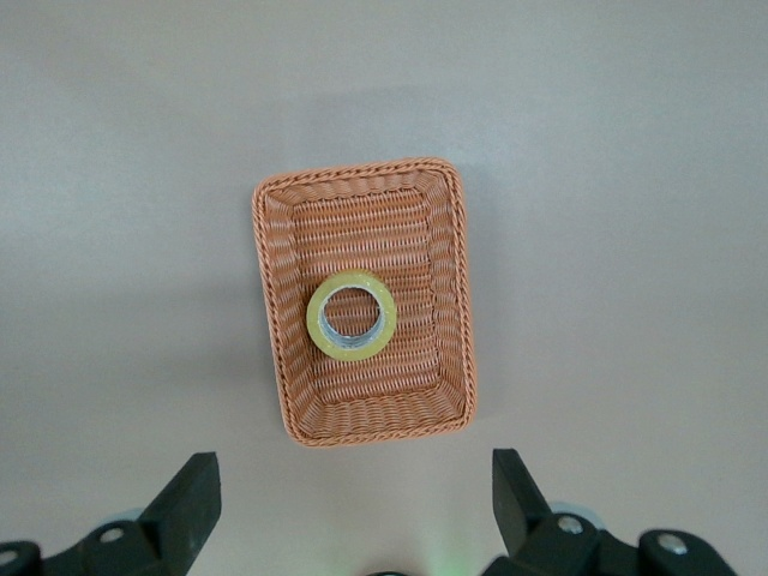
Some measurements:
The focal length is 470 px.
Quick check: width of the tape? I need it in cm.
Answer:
Around 11.4 cm across.
